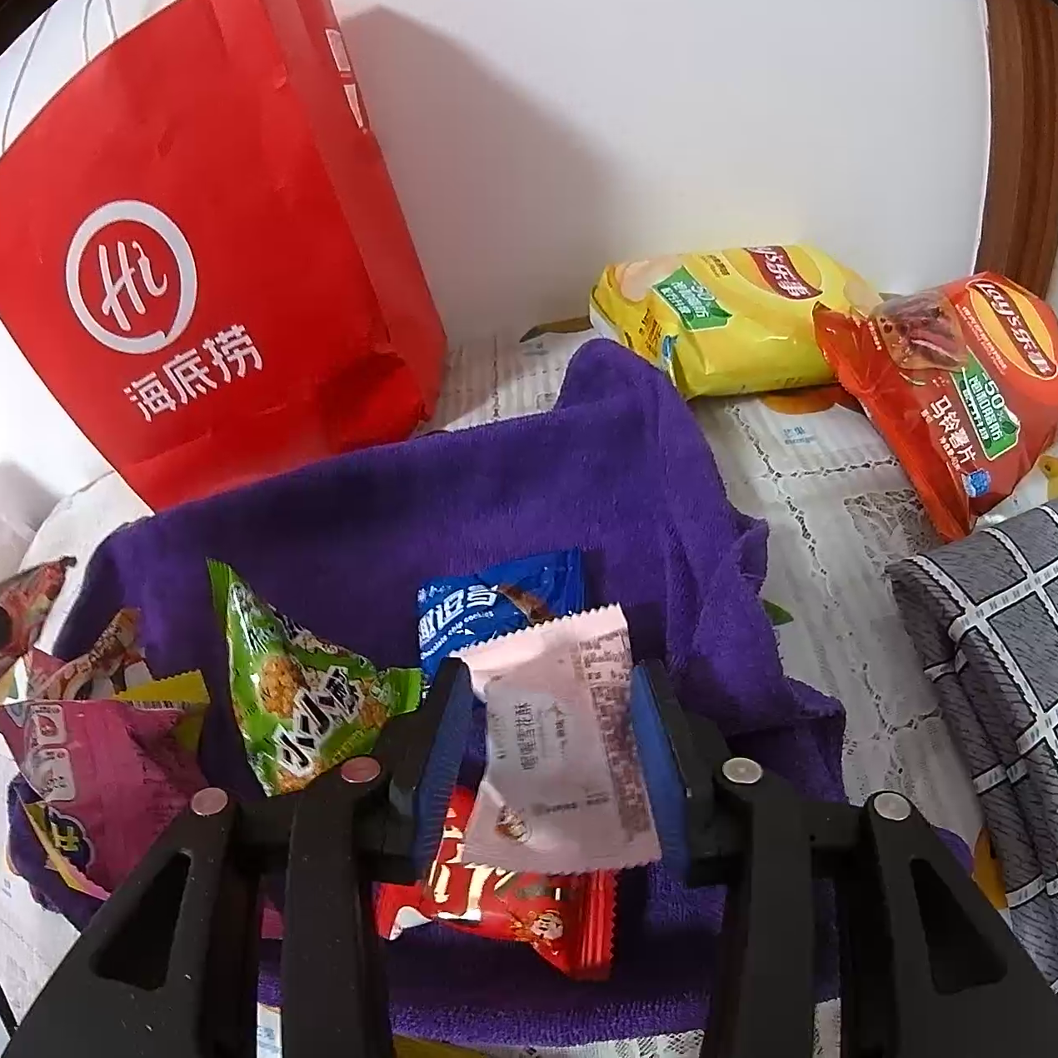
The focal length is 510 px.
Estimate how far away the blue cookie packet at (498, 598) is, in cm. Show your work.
Real span ~ 6.3 cm
Endpoints: (418, 636), (581, 559)
Span in pixels = sqrt((581 - 418)**2 + (636 - 559)**2) = 180 px
Distance = focal length * real span / span in pixels = 510 * 6.3 / 180 = 17.9 cm
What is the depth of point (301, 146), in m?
0.135
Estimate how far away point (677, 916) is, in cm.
10.6
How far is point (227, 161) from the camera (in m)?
0.129
